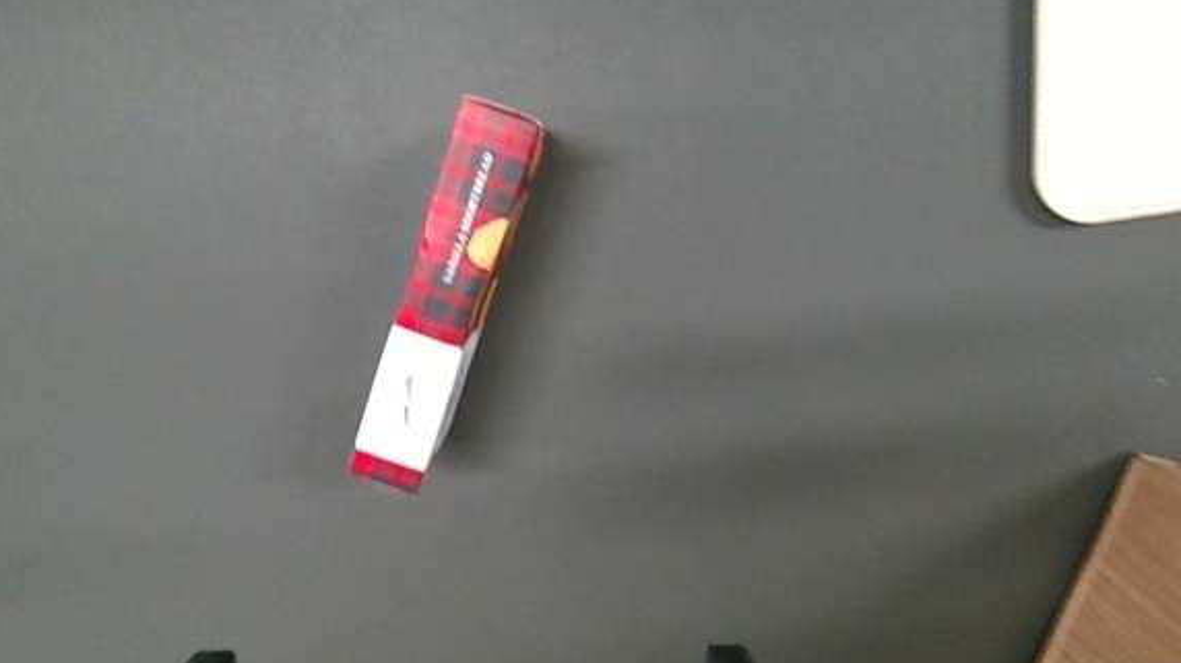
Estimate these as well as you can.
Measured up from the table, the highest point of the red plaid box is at 10cm.
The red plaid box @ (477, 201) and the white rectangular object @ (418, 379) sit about 10cm from each other.
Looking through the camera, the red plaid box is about 40cm away.
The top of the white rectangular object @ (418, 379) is 10cm above the table.
